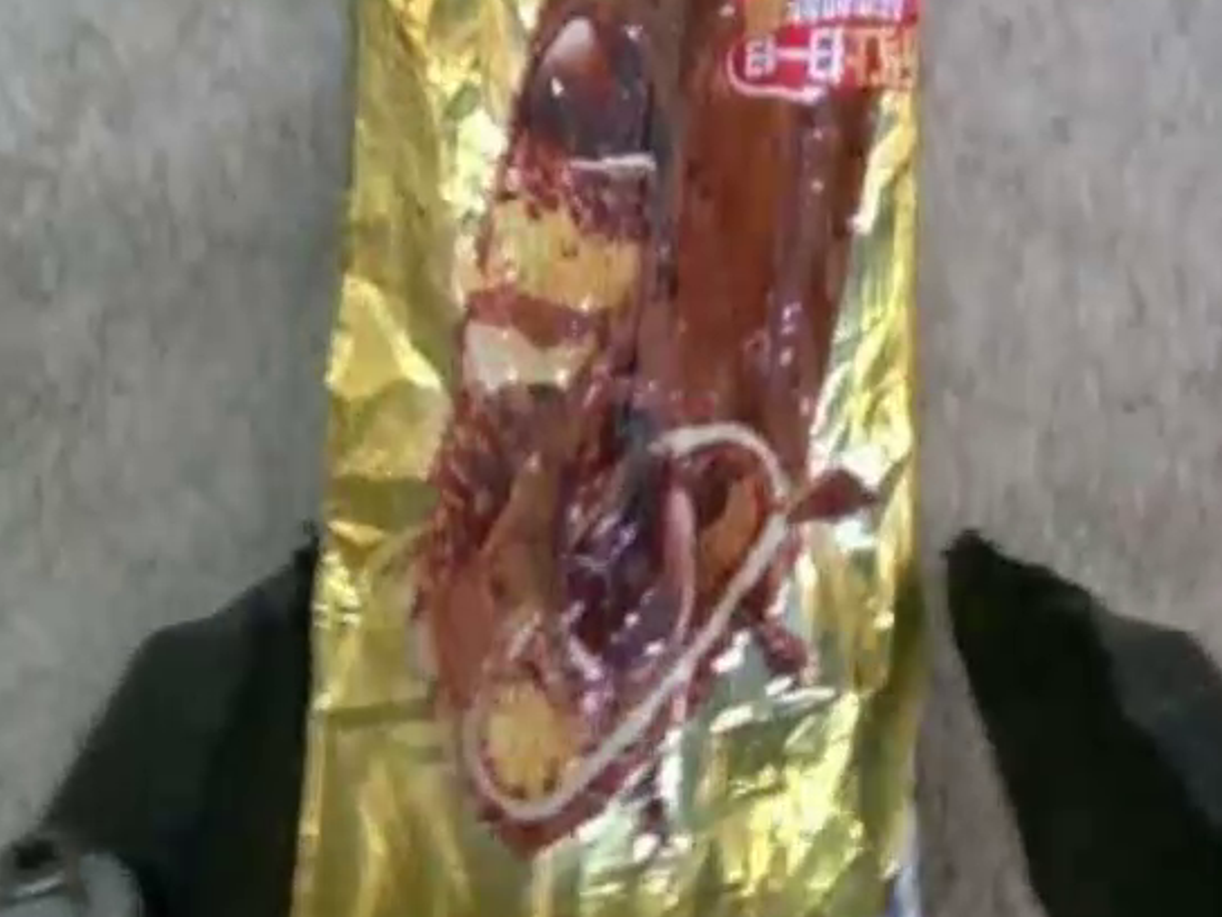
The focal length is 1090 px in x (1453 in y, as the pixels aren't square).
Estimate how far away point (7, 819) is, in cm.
12.0
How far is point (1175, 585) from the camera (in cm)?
14.2
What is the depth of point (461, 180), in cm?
12.2
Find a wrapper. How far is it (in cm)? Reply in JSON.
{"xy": [614, 589], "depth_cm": 11.4}
